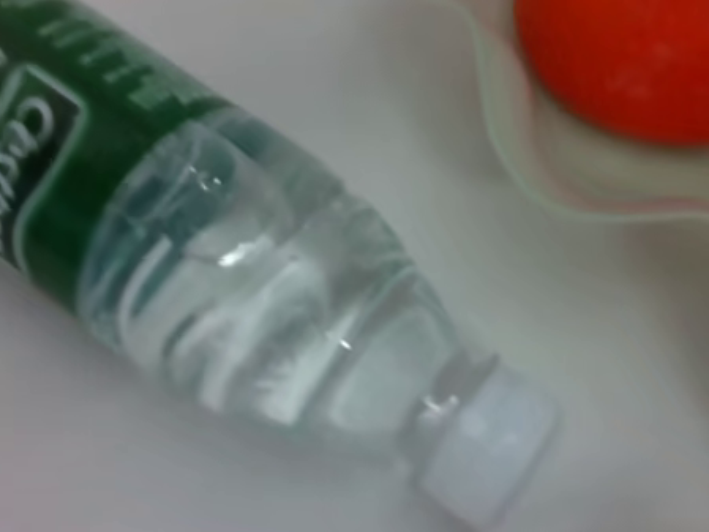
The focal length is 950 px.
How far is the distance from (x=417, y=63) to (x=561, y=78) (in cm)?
4.4

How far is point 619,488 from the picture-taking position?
0.228 metres

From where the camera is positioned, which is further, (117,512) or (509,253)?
(509,253)

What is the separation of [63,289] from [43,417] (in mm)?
45

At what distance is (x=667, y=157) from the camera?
0.869 feet

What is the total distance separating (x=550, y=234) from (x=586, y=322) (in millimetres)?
27

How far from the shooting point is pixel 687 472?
0.229 metres

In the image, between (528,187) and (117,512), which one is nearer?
(117,512)

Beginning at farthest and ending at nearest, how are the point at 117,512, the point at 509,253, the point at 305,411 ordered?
the point at 509,253, the point at 117,512, the point at 305,411

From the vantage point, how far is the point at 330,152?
0.876 feet

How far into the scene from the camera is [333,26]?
28.6 cm

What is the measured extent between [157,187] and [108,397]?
0.219ft

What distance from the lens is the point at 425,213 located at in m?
0.259

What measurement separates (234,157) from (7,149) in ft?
0.147

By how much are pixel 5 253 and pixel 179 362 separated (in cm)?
4.7

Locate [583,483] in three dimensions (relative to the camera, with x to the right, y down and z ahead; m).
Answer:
(0.055, 0.053, 0.228)

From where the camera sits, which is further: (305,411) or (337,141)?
(337,141)

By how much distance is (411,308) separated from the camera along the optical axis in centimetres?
19.7

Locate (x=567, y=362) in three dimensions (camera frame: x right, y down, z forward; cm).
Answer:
(5.5, 2.5, 24.1)

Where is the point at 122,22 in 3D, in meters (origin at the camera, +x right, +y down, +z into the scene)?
(-0.067, -0.070, 0.284)

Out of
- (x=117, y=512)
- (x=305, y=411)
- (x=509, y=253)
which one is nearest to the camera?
(x=305, y=411)

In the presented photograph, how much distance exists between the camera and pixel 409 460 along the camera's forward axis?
197 mm

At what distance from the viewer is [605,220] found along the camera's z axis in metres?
0.258
